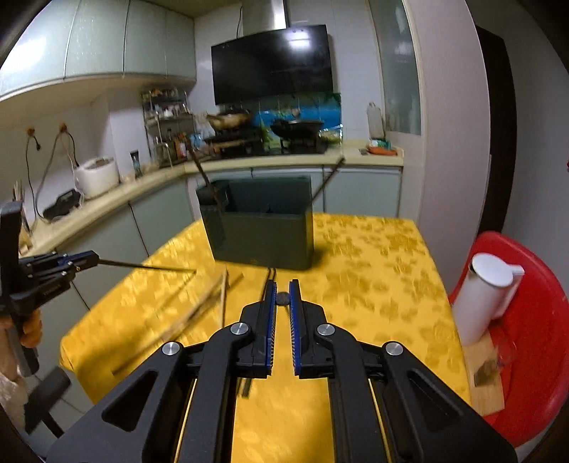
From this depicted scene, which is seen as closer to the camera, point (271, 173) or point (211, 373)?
point (211, 373)

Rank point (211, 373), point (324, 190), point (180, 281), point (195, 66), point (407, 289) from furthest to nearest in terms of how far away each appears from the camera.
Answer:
point (195, 66) > point (324, 190) > point (180, 281) > point (407, 289) > point (211, 373)

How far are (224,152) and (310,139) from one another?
547mm

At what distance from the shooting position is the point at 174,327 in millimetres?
292

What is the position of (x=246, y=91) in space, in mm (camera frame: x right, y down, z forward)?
(-247, -975, 1263)

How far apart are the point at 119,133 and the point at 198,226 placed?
106.3cm

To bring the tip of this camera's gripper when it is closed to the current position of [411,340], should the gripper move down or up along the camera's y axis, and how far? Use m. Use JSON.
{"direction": "down", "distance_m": 0.110}

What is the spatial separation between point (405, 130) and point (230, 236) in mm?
940

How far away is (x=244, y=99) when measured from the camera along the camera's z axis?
1.295 m

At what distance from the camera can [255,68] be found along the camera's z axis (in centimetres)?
116.7

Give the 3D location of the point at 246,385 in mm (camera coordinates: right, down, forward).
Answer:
(-42, 180, 210)

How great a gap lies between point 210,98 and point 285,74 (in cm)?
67.0

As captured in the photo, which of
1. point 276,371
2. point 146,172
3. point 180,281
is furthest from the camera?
point 146,172

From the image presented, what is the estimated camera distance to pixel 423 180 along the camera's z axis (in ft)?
2.133

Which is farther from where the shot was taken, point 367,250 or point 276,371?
point 367,250

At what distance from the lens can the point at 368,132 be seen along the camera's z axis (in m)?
1.323

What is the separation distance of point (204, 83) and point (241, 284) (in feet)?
5.727

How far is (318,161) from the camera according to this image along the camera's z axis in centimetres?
98.5

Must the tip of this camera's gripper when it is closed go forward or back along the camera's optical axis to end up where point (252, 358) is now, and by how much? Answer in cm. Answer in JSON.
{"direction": "back", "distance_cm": 6.8}

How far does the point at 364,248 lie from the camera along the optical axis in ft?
1.482

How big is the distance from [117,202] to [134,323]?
0.701 m

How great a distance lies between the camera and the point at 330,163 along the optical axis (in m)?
0.968

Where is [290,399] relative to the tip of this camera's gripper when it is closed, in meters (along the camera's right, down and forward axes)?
(0.008, 0.148, 0.064)

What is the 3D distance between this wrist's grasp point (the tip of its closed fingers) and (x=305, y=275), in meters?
0.271

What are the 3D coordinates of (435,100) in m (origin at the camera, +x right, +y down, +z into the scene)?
(0.521, -0.449, 0.502)

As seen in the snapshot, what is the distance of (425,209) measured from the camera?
2.278ft

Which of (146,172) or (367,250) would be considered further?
(146,172)
